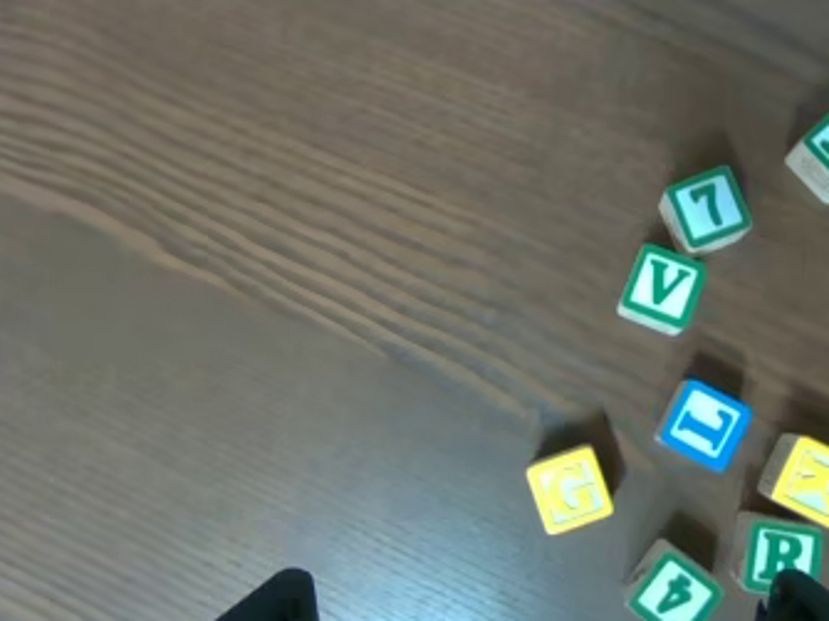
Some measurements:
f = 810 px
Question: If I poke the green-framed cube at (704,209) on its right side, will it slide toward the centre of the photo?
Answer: yes

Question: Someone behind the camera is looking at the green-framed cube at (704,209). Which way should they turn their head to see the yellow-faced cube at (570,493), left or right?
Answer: left

